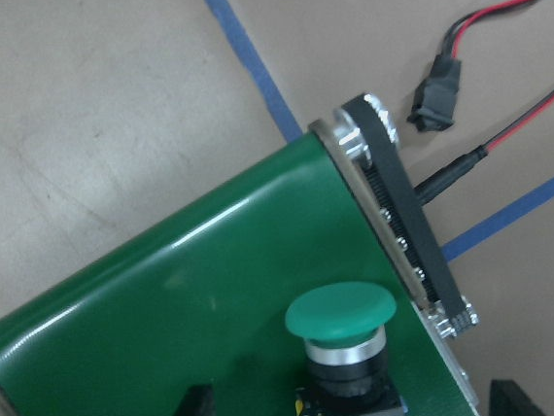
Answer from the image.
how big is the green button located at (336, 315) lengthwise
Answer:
About 4.1 centimetres.
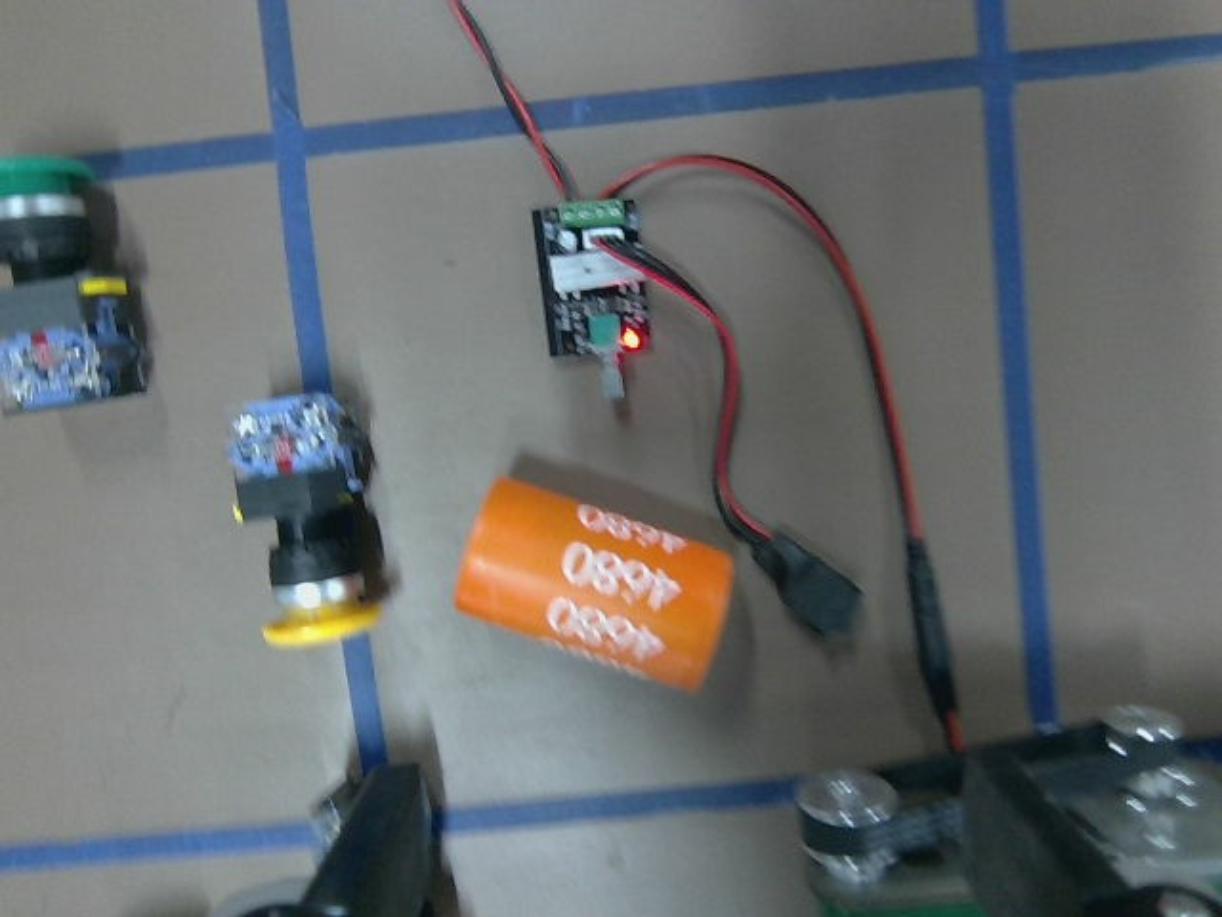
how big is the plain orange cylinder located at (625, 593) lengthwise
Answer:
About 8.0 centimetres.
